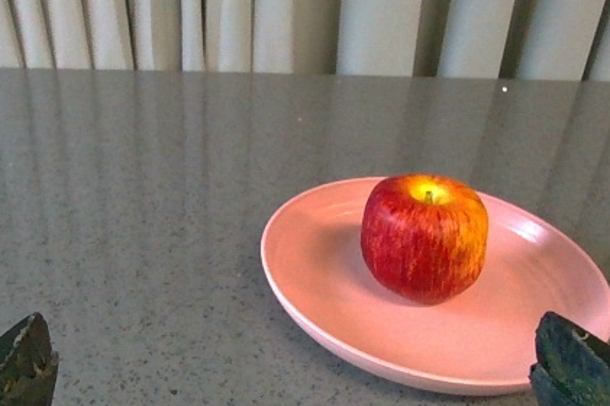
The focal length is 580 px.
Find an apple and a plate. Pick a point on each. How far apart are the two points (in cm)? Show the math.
Apple: pixel (426, 221), depth ≈ 30.5 cm
Plate: pixel (468, 344), depth ≈ 31.1 cm
Gap across the image ≈ 7.1 cm
Depth gap = 31.1 − 30.5 = 0.6 cm
Straight-line distance = √(gap across the image² + depth gap²) = √(7.1² + 0.6²) = 7.1 cm
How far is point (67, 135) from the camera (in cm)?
55.9
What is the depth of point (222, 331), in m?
0.321
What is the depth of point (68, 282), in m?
0.358
